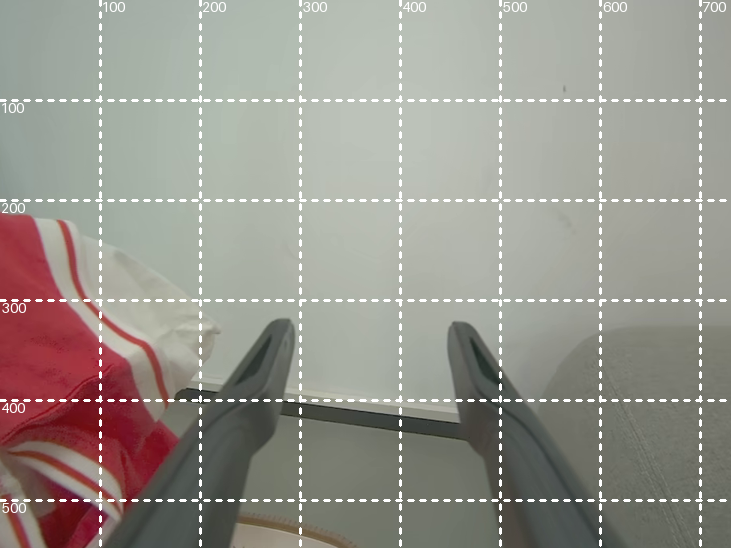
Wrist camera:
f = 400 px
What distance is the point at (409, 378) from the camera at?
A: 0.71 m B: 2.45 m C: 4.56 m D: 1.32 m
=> A: 0.71 m
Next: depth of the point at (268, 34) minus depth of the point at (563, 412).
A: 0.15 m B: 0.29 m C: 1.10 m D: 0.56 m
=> A: 0.15 m
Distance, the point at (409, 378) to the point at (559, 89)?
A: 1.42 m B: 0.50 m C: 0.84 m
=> B: 0.50 m
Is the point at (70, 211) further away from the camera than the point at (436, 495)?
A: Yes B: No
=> A: Yes
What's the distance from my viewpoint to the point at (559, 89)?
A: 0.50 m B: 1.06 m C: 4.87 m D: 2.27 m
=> A: 0.50 m
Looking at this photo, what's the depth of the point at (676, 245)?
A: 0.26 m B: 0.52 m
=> B: 0.52 m
